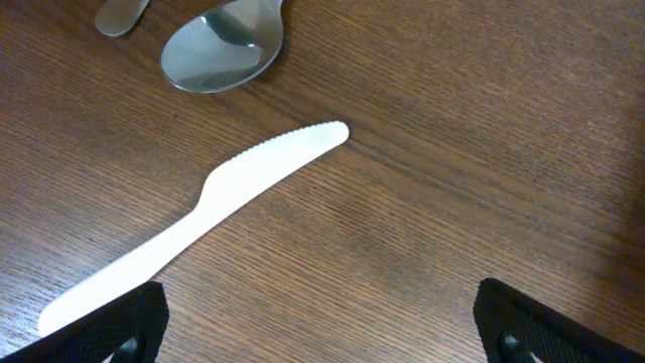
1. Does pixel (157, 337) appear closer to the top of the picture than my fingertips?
no
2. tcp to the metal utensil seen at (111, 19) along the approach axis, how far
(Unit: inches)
4.5
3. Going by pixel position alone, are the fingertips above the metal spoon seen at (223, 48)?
no
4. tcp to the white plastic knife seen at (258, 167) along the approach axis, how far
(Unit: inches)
3.0
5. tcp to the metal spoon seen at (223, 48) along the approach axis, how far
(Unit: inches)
4.0
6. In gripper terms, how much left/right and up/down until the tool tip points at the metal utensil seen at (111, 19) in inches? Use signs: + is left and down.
4.3, -2.9
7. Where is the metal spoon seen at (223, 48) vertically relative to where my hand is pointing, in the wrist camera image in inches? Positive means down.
-2.4
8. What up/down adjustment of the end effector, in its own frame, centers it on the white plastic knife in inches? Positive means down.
-0.3
